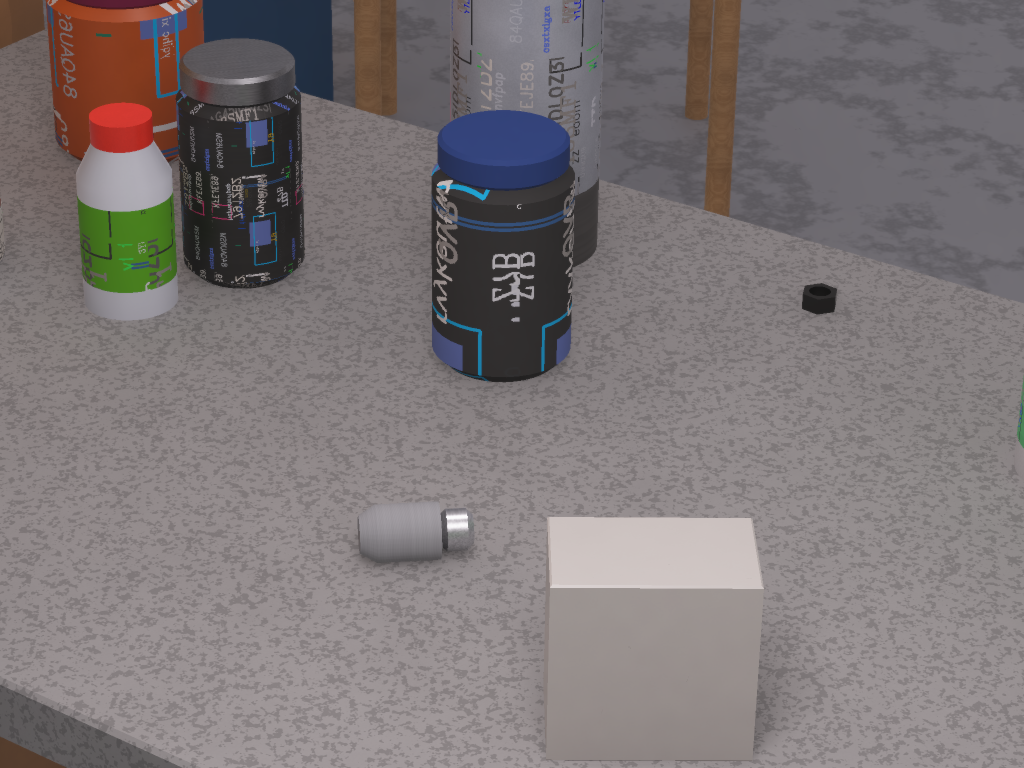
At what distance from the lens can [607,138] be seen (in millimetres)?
3325

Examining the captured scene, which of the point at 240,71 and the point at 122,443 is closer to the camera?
the point at 122,443

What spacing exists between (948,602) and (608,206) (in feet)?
1.308

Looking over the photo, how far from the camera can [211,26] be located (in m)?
3.142

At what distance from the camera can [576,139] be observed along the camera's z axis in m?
1.369

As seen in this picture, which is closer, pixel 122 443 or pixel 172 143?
pixel 122 443

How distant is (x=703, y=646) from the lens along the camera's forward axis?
101.5 cm

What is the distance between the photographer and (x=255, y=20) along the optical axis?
10.522ft

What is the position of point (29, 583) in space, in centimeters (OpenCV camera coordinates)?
(-19.9, 8.2, 114.2)

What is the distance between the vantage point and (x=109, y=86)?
4.827 ft

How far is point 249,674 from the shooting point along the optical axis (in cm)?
108.7

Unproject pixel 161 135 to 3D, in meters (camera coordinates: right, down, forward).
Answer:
(-0.189, -0.134, 1.491)

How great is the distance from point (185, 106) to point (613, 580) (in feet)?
1.438

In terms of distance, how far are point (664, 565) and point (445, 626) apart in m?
0.136

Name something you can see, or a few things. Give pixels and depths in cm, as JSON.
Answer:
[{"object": "bottle", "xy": [126, 217], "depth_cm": 132.0}, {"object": "plug", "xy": [413, 531], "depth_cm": 114.5}]

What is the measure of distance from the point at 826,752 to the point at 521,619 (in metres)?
0.145

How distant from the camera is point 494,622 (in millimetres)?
1121

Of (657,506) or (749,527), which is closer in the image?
(749,527)
